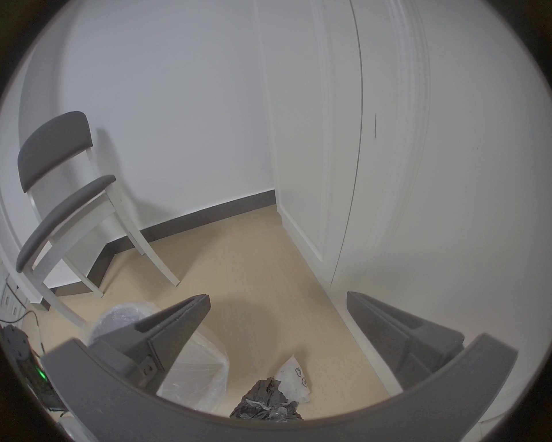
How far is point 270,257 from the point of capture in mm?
567

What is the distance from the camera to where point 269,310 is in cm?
39.9

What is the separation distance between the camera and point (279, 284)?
18.44 inches

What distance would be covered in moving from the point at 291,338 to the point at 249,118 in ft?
2.69

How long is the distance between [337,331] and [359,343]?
2.70 inches

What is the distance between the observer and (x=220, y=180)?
69.2cm

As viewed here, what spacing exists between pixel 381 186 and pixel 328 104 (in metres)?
0.14

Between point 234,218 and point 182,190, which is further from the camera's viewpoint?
point 234,218

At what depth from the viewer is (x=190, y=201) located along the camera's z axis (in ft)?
2.28

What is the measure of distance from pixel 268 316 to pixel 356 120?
0.48 metres

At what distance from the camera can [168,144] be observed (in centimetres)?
51.6

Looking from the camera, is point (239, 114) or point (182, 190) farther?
point (182, 190)

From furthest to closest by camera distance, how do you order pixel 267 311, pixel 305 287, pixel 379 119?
pixel 305 287 > pixel 267 311 > pixel 379 119

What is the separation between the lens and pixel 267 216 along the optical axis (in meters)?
0.79

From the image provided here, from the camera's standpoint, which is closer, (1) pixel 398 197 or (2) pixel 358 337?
(1) pixel 398 197

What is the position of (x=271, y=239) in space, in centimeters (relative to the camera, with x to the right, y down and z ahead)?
(-2.1, 7.8, 64.4)

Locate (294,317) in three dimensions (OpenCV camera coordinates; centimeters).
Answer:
(5.3, 27.0, 37.6)

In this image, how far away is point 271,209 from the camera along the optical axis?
0.84m

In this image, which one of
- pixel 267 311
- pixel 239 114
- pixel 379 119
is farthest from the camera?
pixel 239 114

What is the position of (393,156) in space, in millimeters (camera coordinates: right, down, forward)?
(116, -64, 116)

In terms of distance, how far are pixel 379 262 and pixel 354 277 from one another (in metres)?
0.08

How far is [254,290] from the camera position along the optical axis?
459mm

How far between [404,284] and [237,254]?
556 millimetres
